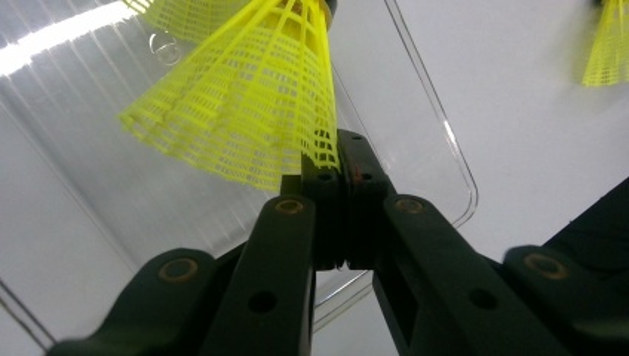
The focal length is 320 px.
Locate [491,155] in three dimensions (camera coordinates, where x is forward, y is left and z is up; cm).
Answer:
(23.0, -12.7, 1.7)

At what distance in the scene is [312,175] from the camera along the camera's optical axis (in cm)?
9.3

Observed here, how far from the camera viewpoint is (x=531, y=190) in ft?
0.802

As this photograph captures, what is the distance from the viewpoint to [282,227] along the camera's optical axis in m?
0.071

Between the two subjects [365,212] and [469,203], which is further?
[469,203]

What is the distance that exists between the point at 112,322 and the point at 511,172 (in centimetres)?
25.9

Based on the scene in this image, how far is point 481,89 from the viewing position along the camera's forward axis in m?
0.220

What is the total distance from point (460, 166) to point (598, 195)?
14.2cm

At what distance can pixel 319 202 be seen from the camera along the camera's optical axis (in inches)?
3.47

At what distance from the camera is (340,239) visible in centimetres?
9.0

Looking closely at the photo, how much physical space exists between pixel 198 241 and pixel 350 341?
12.2cm

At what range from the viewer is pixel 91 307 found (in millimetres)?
168

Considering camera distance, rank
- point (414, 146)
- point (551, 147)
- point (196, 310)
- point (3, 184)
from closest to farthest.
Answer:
point (196, 310) → point (3, 184) → point (414, 146) → point (551, 147)

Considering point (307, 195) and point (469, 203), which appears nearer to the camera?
point (307, 195)

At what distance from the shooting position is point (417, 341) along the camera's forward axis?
63 mm

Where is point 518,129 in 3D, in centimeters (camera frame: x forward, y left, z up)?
(23.4, -14.9, 3.6)

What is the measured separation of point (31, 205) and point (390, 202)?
17.3 cm
